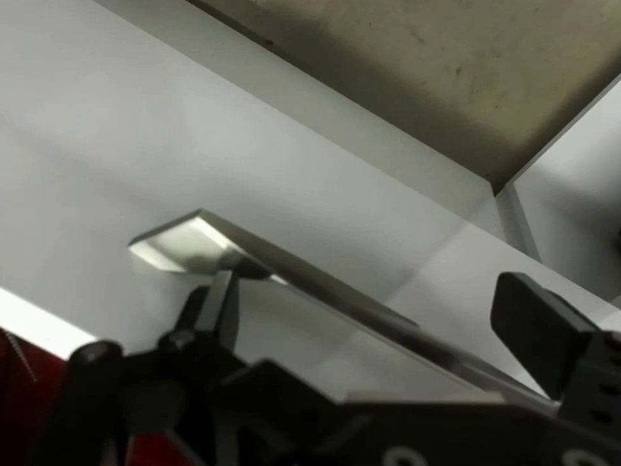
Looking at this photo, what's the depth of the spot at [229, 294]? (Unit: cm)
13.8 centimeters.
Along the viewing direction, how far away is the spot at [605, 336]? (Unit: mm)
124 millimeters.
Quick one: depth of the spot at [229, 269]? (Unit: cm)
16.3 centimeters.
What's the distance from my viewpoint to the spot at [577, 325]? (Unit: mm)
132 millimeters.
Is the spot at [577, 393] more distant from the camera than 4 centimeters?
Yes.
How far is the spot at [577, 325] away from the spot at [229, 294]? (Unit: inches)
3.7 inches.
